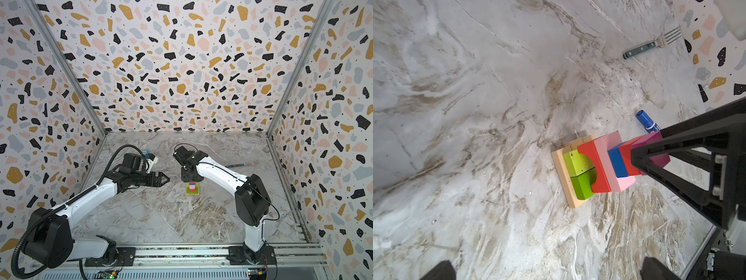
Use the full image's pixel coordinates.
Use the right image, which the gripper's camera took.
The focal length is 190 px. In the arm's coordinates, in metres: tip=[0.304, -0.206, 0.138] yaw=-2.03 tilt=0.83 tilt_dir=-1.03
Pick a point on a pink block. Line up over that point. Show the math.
Pink block: pixel (607, 160)
Going straight down, the gripper lands at: (485, 238)
Offset right in the picture ≈ 0.108 m
Offset up in the picture ≈ 0.075 m
Picture right, in the arm's axes = (cos(yaw), sin(yaw)) = (cos(-2.03), sin(-2.03)) = (-0.443, -0.896)
Picture up, in the arm's axes = (-sin(yaw), cos(yaw)) = (0.896, -0.443)
Move = offset right × picture right + offset up × picture up = 0.108 × (-0.443, -0.896) + 0.075 × (0.896, -0.443) = (0.019, -0.130) m
Goal = tip + move = (0.304, -0.206) + (0.019, -0.130) = (0.323, -0.336) m
Length of the move = √(0.019² + (-0.130)²) = 0.131 m
Already lined up (within 0.02 m)? 0.131 ≥ 0.02, so no
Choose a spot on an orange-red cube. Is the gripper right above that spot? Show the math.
Orange-red cube: pixel (625, 157)
Going straight down, the gripper lands at: (485, 238)
Offset right in the picture ≈ 0.111 m
Offset up in the picture ≈ 0.074 m
Picture right, in the arm's axes = (cos(yaw), sin(yaw)) = (cos(-2.03), sin(-2.03)) = (-0.443, -0.896)
Picture up, in the arm's axes = (-sin(yaw), cos(yaw)) = (0.896, -0.443)
Move = offset right × picture right + offset up × picture up = 0.111 × (-0.443, -0.896) + 0.074 × (0.896, -0.443) = (0.017, -0.132) m
Goal = tip + move = (0.304, -0.206) + (0.017, -0.132) = (0.321, -0.338) m
Length of the move = √(0.017² + (-0.132)²) = 0.133 m
Lined up (within 0.02 m)? 0.133 ≥ 0.02, so no
